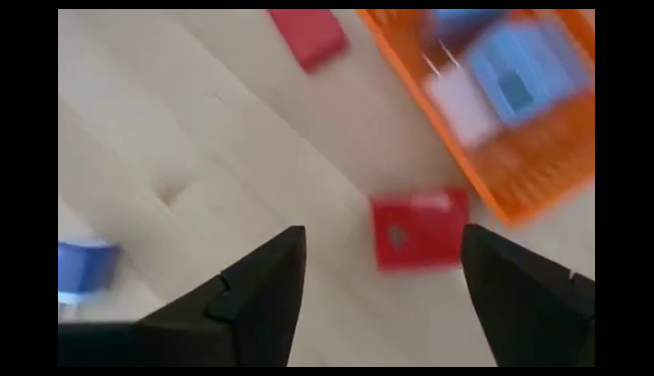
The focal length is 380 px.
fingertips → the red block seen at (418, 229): 11 centimeters.
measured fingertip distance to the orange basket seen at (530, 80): 13 centimeters.
